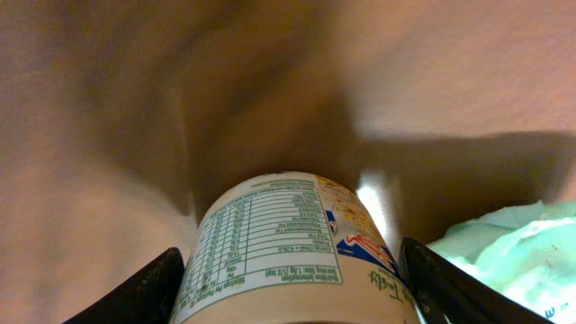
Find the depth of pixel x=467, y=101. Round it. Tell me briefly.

10 cm from the camera.

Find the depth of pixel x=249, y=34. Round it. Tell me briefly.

8 cm from the camera.

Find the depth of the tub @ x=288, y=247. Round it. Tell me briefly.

7 cm from the camera.

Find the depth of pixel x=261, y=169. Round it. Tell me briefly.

10 cm from the camera.

